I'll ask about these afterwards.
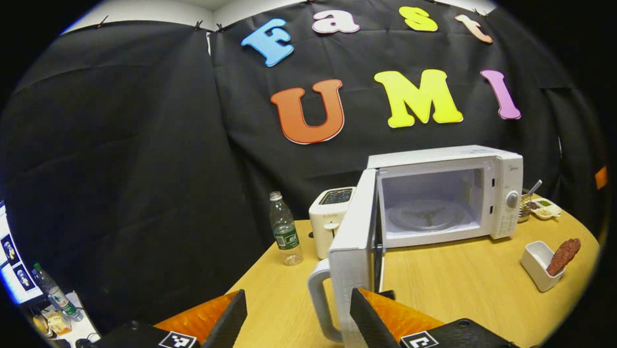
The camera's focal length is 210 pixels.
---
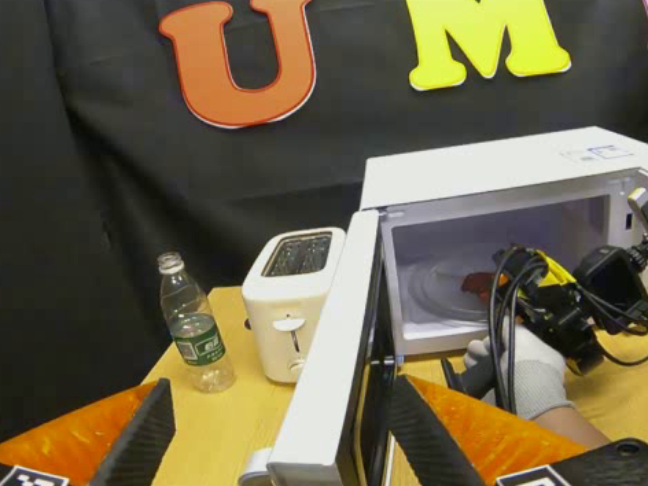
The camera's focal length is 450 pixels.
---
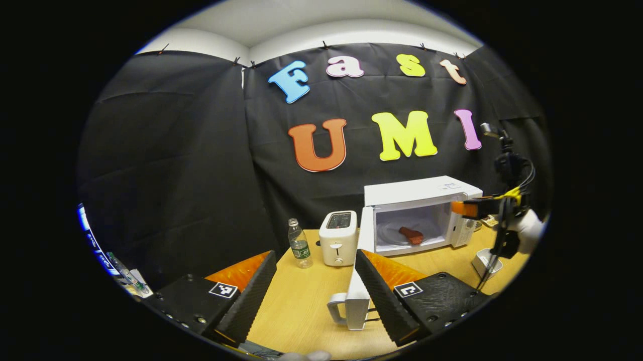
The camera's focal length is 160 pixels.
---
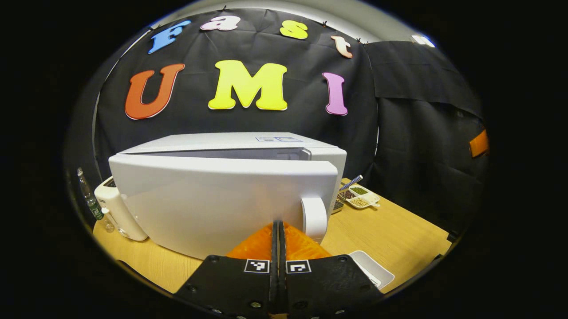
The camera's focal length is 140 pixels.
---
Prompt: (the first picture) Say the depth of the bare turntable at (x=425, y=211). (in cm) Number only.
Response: 53.9

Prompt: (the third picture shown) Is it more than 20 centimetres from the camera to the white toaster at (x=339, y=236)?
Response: Yes.

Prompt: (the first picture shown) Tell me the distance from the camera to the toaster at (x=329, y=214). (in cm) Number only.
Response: 45.3

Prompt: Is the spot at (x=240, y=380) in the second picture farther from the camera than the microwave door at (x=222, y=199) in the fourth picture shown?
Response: Yes.

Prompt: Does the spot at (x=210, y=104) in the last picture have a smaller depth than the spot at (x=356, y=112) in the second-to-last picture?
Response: Yes.

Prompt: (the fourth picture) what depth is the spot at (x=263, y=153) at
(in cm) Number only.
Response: 19.6

